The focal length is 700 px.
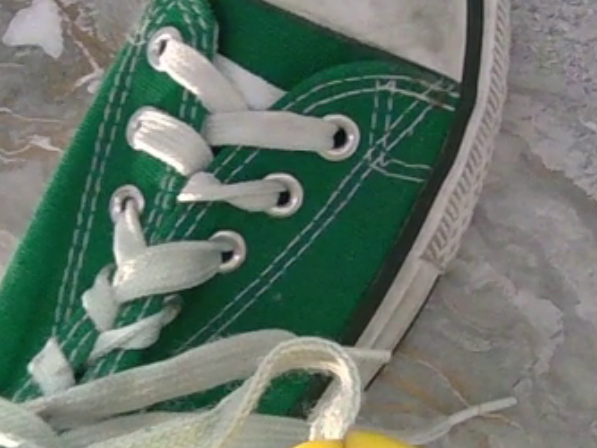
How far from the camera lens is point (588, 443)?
6.06 inches

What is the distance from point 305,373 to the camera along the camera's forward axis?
144 millimetres

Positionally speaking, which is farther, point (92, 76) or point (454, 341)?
point (92, 76)

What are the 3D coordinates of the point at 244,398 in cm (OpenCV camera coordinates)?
(-0.8, 2.7, 10.9)

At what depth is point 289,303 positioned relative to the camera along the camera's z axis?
0.148 m

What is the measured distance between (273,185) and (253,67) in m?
0.026

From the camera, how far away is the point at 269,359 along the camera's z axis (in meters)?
0.113

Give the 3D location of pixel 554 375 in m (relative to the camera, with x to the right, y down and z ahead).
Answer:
(0.059, 0.035, 0.158)

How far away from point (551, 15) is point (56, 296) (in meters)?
0.136

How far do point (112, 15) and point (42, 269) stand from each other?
0.088 meters

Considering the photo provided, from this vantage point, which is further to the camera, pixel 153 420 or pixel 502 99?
pixel 502 99

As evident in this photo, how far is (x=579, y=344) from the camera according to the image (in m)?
0.158

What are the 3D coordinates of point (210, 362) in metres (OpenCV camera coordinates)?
(-0.016, 0.025, 0.127)

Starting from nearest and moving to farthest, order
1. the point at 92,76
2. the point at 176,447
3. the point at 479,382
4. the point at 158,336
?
the point at 176,447
the point at 158,336
the point at 479,382
the point at 92,76

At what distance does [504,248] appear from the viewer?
16.6cm

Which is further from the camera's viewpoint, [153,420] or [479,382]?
[479,382]

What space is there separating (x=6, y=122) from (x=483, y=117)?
0.140 m

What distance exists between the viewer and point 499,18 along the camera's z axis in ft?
0.489

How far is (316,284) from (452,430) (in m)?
0.050

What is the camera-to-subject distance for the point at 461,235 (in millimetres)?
157

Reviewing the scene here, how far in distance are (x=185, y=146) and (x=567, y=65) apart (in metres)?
0.096

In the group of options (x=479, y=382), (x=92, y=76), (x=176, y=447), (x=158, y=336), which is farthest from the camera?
(x=92, y=76)

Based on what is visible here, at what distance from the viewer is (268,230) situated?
0.487 ft
